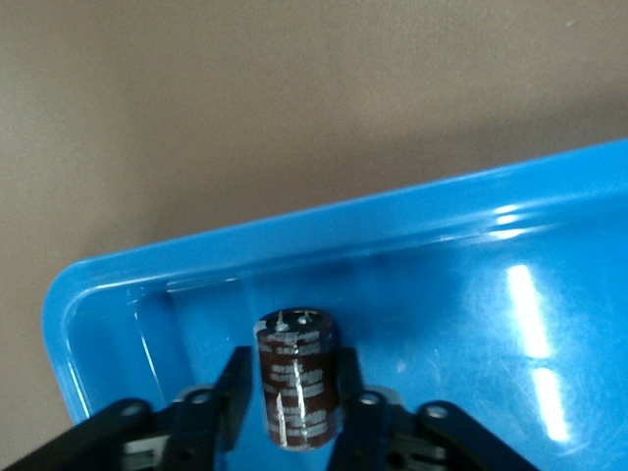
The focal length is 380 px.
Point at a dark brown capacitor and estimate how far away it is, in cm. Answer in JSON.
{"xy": [298, 382], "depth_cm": 13.5}
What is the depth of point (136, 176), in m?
0.168
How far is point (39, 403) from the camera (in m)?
0.215
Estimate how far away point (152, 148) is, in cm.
16.3
